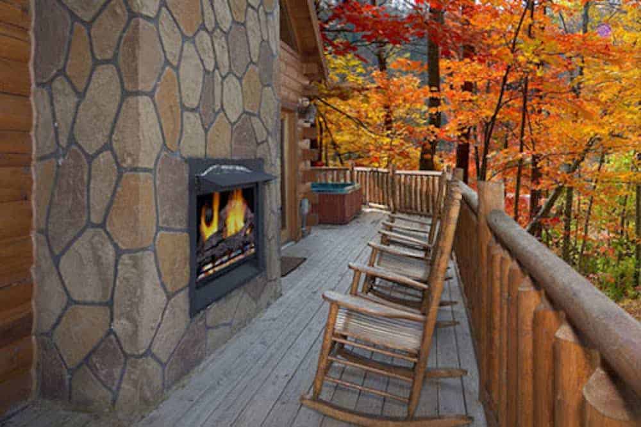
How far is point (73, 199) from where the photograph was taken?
244 centimetres

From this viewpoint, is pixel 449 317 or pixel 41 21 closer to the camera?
pixel 41 21

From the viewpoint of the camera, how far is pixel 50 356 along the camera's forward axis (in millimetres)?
2510

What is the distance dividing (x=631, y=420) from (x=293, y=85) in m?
6.45

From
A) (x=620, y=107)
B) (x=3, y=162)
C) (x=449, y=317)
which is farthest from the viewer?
(x=620, y=107)

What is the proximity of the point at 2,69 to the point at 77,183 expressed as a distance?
591 millimetres

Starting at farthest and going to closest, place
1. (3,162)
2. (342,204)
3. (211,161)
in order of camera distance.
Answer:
(342,204)
(211,161)
(3,162)

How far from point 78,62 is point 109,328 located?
4.22ft

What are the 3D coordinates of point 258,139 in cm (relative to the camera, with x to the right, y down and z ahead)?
(-47, -56, 381)

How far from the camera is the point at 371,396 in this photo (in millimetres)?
2611

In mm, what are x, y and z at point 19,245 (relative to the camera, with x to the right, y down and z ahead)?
(-1436, 154, 2396)

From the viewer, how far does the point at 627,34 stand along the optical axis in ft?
22.6

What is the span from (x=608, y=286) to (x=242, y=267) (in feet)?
35.0

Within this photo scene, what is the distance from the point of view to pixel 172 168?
2.62m

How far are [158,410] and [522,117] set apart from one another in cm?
755

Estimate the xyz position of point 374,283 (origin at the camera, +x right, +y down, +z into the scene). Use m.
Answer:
(0.47, 0.60, 4.34)

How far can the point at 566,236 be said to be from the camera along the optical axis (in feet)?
35.6

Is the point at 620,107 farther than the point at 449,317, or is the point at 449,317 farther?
the point at 620,107

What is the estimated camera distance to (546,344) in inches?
49.8

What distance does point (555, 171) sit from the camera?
28.8 feet

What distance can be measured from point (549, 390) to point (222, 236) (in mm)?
2365

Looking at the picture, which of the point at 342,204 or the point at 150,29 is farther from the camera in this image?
the point at 342,204

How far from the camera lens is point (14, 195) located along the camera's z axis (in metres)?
2.36
